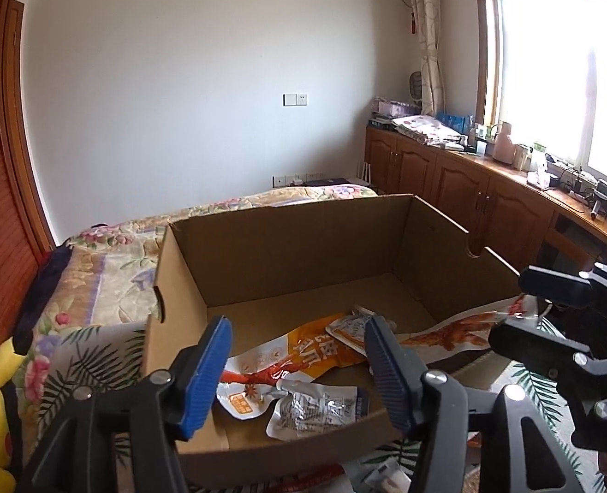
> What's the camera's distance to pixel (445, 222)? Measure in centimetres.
29.3 centimetres or so.
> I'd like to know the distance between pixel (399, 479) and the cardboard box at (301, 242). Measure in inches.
My estimate is 10.4 inches.
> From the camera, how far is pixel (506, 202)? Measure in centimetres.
Close to 108.0 centimetres.
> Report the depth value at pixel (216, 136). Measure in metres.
Estimated at 1.698 metres.
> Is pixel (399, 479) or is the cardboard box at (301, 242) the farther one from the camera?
Looks like the cardboard box at (301, 242).
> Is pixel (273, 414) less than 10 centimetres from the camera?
no
